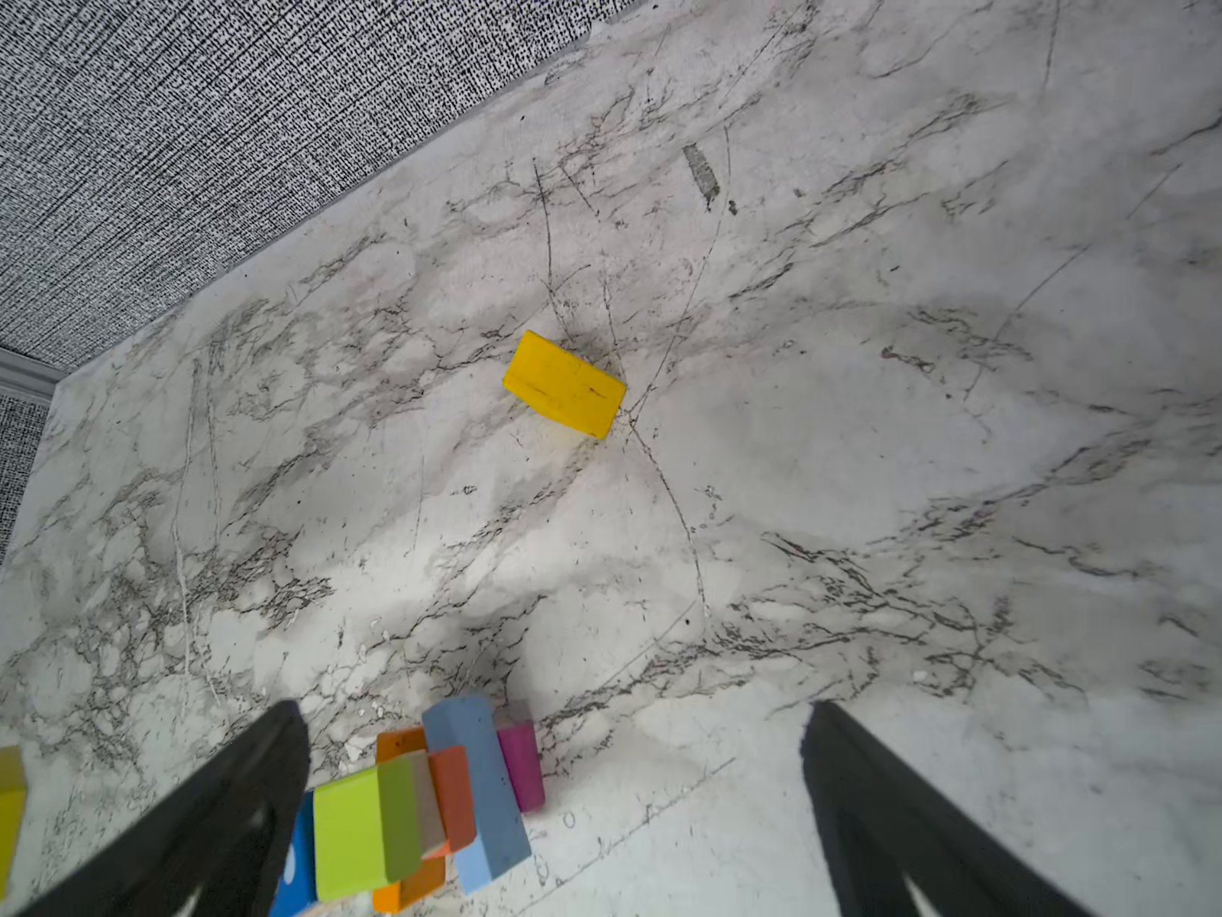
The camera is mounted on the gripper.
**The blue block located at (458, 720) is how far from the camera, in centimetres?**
20.9 cm

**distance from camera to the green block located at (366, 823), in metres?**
0.157 m

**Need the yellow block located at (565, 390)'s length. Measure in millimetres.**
57 mm

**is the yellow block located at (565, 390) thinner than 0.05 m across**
Yes

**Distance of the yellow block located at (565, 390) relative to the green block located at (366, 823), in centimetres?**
17.6 cm

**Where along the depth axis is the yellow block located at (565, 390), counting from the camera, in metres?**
0.253 m

